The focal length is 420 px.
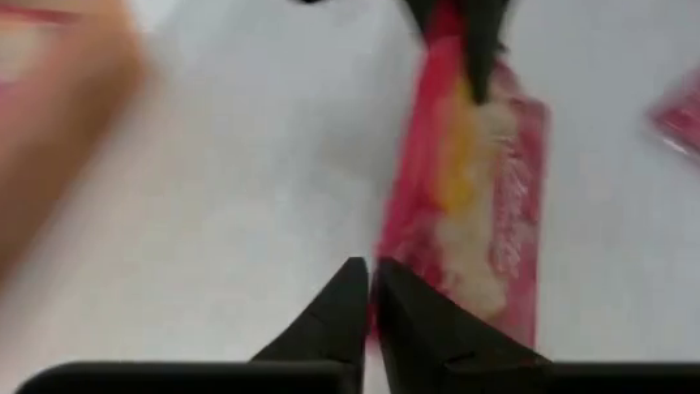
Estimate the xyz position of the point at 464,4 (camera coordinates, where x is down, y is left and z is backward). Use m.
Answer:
(-0.070, -0.041, -0.156)

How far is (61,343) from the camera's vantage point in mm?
195

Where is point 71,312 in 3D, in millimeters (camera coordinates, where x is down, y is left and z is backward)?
(58, 140, -203)

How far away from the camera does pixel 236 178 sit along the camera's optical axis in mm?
241

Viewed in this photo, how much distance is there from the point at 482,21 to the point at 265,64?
174 millimetres

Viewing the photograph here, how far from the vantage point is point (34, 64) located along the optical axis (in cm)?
21.6

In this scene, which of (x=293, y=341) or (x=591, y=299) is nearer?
(x=293, y=341)

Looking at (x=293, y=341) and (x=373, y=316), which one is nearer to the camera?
(x=293, y=341)

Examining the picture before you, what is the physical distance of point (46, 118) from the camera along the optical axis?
0.229 m

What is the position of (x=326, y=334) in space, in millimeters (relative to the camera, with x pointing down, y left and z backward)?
(22, 4, -66)

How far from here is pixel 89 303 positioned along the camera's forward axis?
205 mm

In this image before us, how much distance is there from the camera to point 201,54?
0.996 ft

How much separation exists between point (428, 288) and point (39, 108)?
241mm

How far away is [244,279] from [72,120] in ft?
0.489

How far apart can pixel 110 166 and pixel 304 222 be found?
131 mm

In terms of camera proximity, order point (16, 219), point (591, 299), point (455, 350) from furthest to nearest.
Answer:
point (16, 219) > point (591, 299) > point (455, 350)

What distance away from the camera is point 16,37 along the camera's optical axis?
0.743ft

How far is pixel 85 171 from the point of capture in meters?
0.252

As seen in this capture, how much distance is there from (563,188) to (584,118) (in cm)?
5.1

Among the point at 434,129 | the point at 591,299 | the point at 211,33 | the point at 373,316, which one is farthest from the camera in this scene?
the point at 211,33

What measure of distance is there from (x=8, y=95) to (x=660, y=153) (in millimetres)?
335

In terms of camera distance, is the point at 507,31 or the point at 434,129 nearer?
the point at 434,129

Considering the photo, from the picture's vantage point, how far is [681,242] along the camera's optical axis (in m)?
0.199
